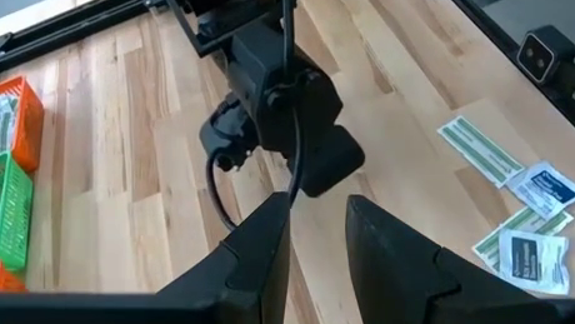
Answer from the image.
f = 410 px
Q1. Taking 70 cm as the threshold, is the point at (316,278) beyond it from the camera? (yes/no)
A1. no

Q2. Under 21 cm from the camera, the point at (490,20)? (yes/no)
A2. no

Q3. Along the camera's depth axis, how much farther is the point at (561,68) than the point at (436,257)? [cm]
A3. 33.7

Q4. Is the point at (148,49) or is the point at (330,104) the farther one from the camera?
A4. point at (148,49)

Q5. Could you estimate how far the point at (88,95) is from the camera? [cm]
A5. 61.9

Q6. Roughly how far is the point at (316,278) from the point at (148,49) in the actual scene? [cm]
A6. 46.1

